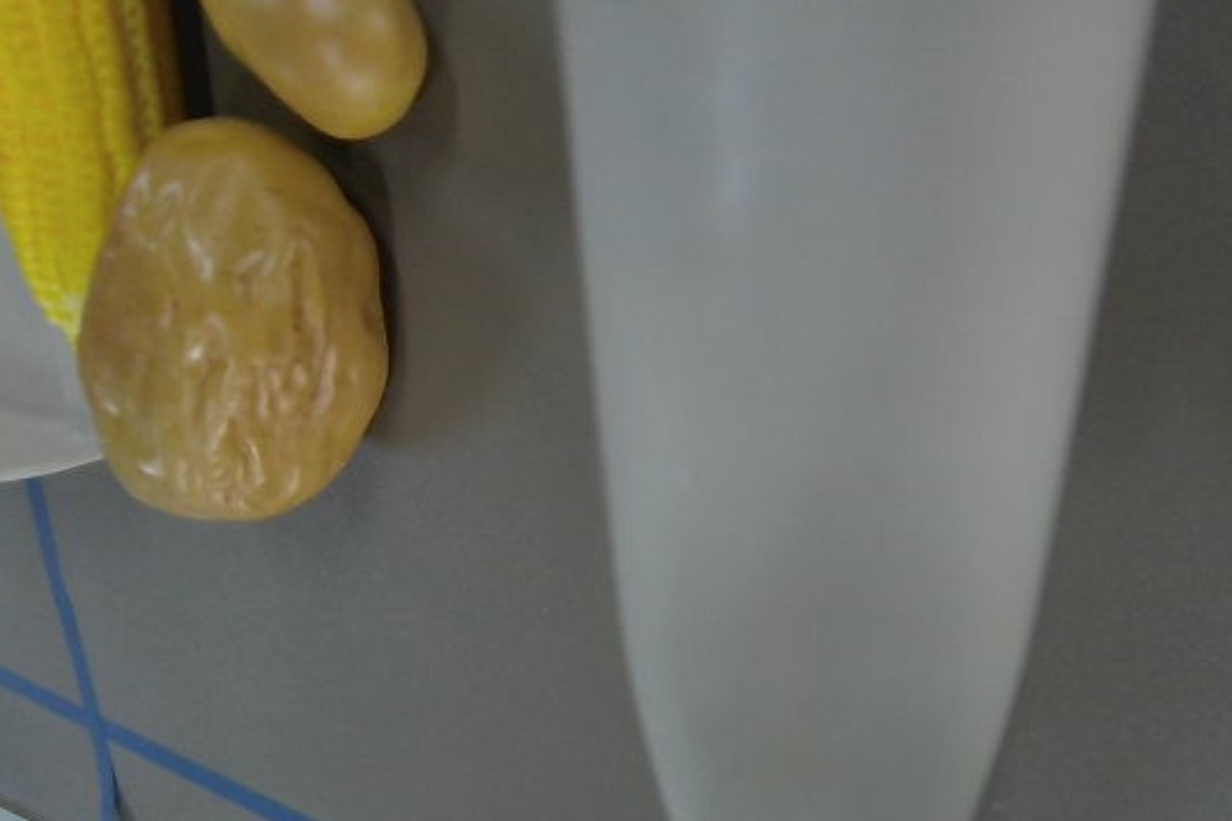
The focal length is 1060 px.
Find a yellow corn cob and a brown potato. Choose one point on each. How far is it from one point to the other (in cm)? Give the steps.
Yellow corn cob: pixel (74, 74), depth ≈ 23.0 cm
Brown potato: pixel (233, 355), depth ≈ 21.8 cm
Difference across the image ≈ 7.5 cm
Depth difference = 23.0 - 21.8 = 1.2 cm
Straight-line distance = √(difference across the image² + depth difference²) = √(7.5² + 1.2²) = 7.6 cm
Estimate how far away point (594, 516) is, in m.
0.243
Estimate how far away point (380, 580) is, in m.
0.291
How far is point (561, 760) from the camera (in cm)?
27.9
